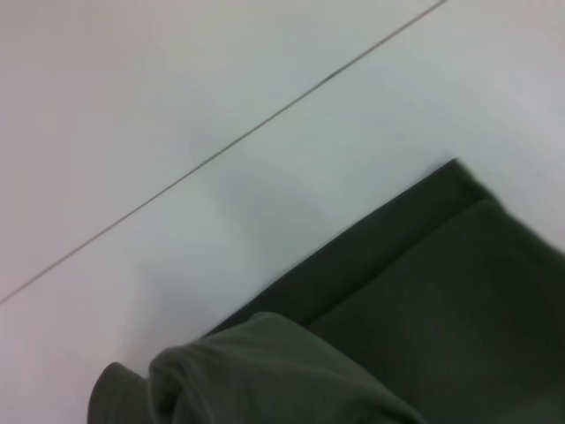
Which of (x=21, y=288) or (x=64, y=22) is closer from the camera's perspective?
(x=21, y=288)

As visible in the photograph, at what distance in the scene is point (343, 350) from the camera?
38.6 cm

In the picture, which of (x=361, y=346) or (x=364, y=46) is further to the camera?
(x=364, y=46)

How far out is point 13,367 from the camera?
38.8 cm

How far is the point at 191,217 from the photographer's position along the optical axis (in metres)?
0.435

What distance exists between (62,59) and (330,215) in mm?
290

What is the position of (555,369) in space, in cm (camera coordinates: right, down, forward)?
(19.5, 10.8, 37.9)

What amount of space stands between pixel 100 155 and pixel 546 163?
0.375m

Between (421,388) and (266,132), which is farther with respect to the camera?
(266,132)

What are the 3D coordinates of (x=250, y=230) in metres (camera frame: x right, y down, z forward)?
(-0.021, 0.013, 0.429)

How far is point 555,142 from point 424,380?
237mm

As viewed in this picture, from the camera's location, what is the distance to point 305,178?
17.66 inches

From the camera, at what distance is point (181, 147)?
1.516ft

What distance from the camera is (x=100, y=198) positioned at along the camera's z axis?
443 millimetres

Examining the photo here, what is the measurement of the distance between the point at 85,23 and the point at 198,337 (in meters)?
0.327

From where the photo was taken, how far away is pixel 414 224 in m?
0.426

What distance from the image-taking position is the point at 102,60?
50.2 cm
